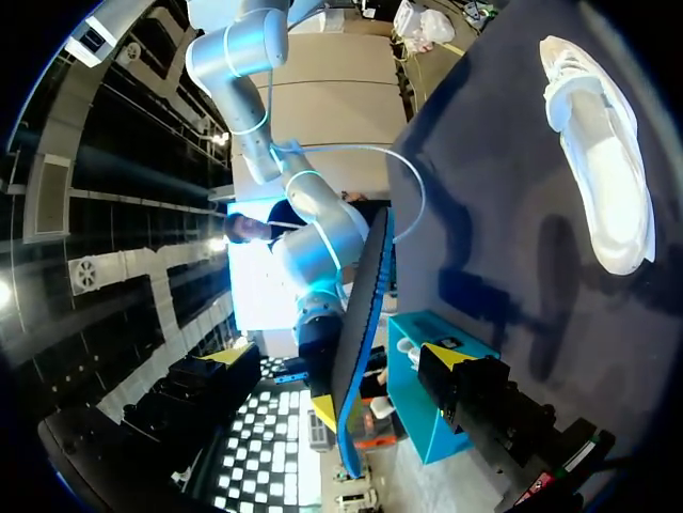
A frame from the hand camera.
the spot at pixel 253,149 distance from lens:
491 mm
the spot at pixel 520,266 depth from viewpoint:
297 mm
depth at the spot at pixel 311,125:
1895 mm
